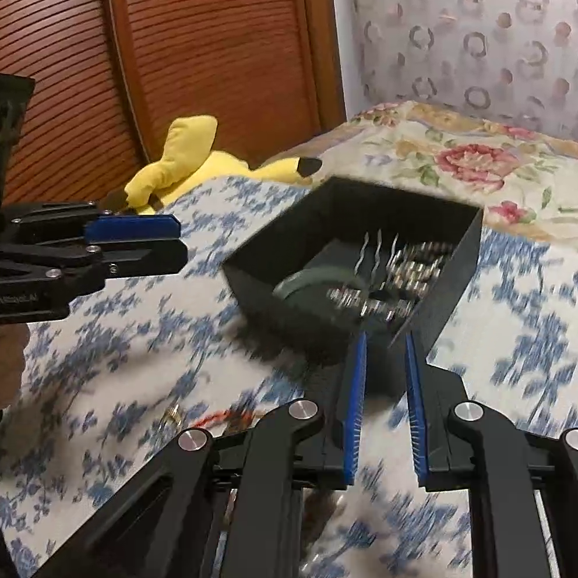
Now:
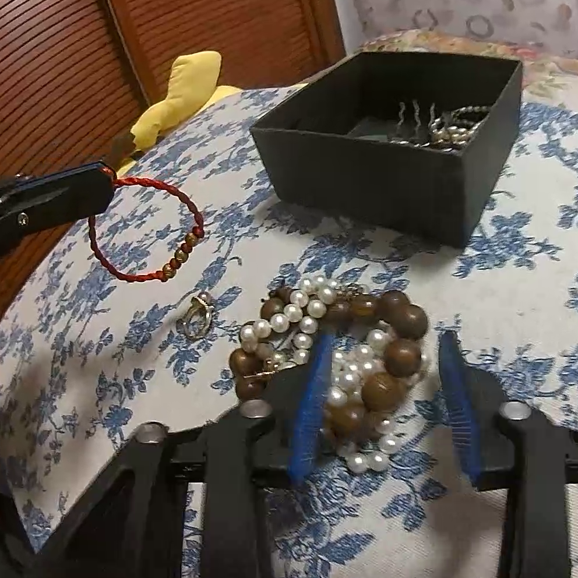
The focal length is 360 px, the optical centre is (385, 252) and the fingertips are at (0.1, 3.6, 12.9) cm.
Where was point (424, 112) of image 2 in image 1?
[385, 249]
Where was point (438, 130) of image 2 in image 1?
[396, 267]
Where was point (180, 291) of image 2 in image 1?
[156, 394]
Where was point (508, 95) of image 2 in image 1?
[467, 241]
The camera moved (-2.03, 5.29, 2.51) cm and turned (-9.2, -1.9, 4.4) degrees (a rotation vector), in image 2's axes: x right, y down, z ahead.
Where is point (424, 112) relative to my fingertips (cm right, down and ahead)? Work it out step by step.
Same point in image 1: (385, 249)
Lens distortion: too large to triangulate
Depth by eye ≈ 26.2 cm
Right of the camera ≈ 3.0 cm
Down from the camera ≈ -10.8 cm
Offset = (right, down, depth) - fingertips = (3.0, -10.8, 26.2) - (0.1, 3.6, 12.9) = (2.9, -14.4, 13.3) cm
Between the fingers? no
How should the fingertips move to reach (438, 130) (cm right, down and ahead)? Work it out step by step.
Same point in image 1: (396, 267)
Lens distortion: too large to triangulate
Depth by eye ≈ 24.8 cm
Right of the camera ≈ 3.9 cm
Down from the camera ≈ -8.9 cm
Offset = (right, down, depth) - fingertips = (3.9, -8.9, 24.8) - (0.1, 3.6, 12.9) = (3.8, -12.5, 11.9) cm
Between the fingers? no
